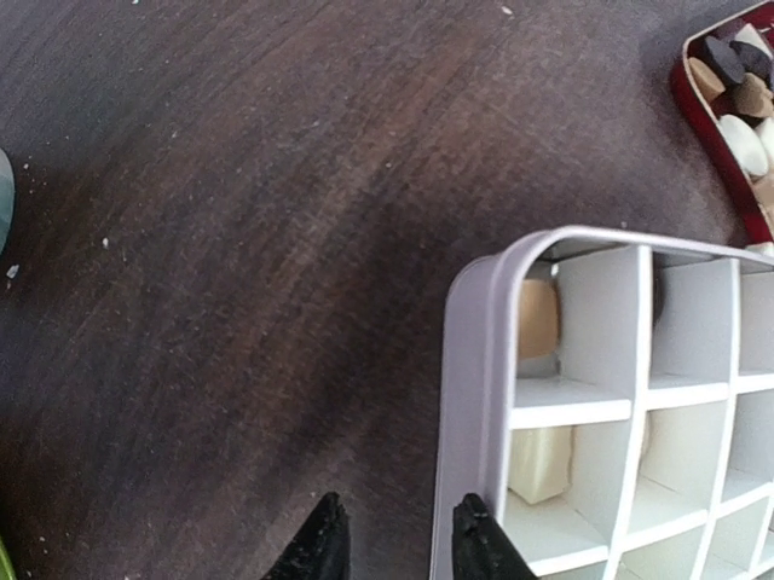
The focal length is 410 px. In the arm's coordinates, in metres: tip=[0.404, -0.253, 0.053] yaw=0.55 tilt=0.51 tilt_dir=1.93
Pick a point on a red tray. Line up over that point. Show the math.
Red tray: pixel (703, 115)
Going straight down, the gripper lands at: (388, 459)
Gap right in the image ≈ 0.156 m
Gap up in the image ≈ 0.152 m
Image right, in the arm's axes = (cos(yaw), sin(yaw)) = (cos(0.55), sin(0.55)) = (0.853, 0.523)
Image up, in the arm's axes = (-sin(yaw), cos(yaw)) = (-0.523, 0.853)
Move = gap right × image right + gap up × image up = 0.156 × (0.853, 0.523) + 0.152 × (-0.523, 0.853) = (0.054, 0.211) m
Goal = tip + move = (0.404, -0.253) + (0.054, 0.211) = (0.458, -0.042) m
Distance to move = √(0.054² + 0.211²) = 0.218 m
Lined up before moving (within 0.02 m)? 0.218 ≥ 0.02, so no
